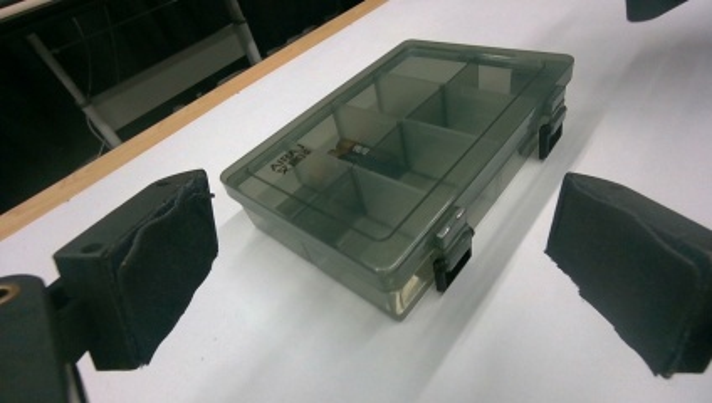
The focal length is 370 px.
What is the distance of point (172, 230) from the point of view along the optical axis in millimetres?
77

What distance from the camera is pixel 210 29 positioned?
5.664 ft

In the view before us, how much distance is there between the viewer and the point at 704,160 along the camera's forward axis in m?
0.210

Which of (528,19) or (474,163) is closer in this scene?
(474,163)

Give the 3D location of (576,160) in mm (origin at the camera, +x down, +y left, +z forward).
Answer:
(-27, -141, 232)

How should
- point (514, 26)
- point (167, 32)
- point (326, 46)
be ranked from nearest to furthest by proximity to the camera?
point (514, 26), point (326, 46), point (167, 32)

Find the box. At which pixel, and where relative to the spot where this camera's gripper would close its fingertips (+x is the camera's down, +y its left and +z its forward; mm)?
(403, 158), offset (-30, -22, 130)

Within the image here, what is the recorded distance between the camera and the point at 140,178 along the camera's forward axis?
0.334 m

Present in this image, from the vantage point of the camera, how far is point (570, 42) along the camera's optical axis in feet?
1.128

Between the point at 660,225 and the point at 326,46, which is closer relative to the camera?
the point at 660,225

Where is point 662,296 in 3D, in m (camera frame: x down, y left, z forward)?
(0.017, -0.056, 0.066)

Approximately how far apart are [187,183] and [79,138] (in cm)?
211.0

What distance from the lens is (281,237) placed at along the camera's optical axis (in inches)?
8.87

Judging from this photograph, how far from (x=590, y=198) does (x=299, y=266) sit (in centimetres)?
16.7

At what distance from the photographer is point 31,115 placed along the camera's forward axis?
5.216ft

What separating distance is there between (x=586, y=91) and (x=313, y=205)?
239 millimetres

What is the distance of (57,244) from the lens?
0.943 ft

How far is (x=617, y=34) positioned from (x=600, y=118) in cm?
14.5
